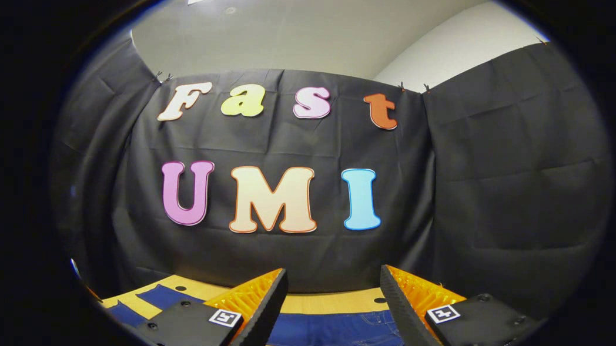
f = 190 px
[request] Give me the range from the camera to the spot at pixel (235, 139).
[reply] 63.9cm
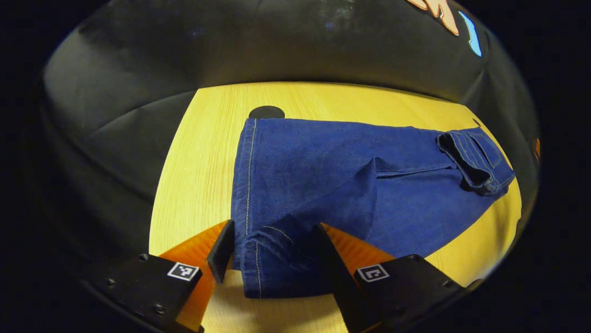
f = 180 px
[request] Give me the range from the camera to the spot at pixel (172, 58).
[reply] 20.1cm
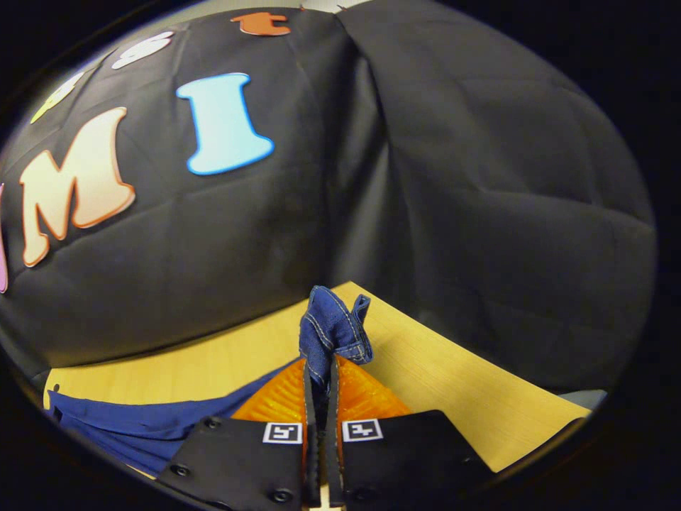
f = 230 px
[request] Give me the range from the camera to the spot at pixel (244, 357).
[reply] 38.5cm
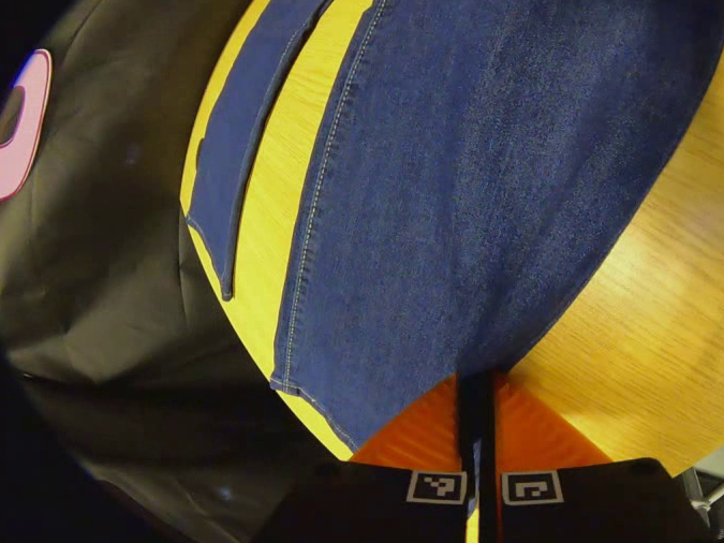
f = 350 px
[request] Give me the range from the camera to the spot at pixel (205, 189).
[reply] 39.2cm
